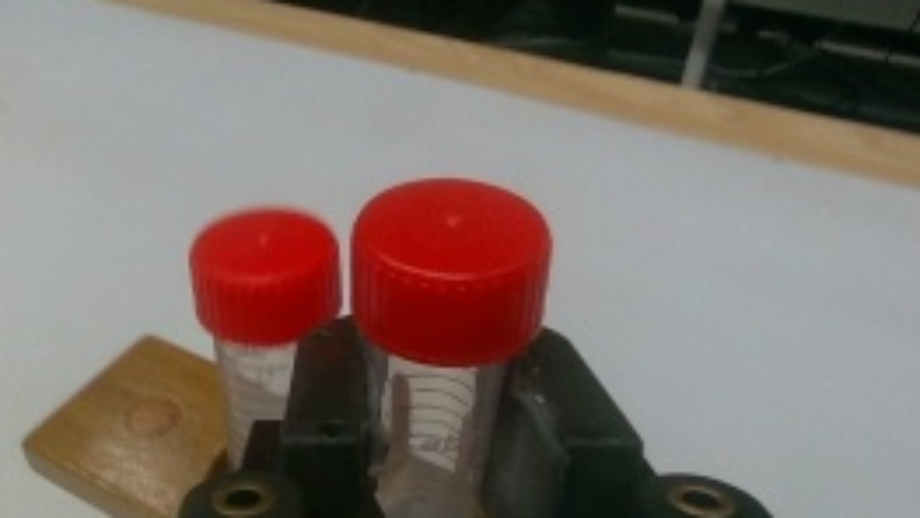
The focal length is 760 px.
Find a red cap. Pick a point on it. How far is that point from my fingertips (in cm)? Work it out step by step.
Where the fingertips would meet: pixel (412, 386), depth ≈ 11.2 cm
Red cap: pixel (449, 232), depth ≈ 6.9 cm
Ahead = object depth − fingertip depth = 6.9 − 11.2 = -4.3 cm
Right of the fingertips ≈ 0.0 cm
Down from the fingertips ≈ -1.7 cm
Total distance = √(ahead² + right² + down²) = √((-4.3)² + 0.0² + (-1.7)²) = 4.6 cm
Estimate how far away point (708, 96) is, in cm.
45.1
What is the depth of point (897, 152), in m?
0.398
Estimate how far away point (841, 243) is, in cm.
31.2
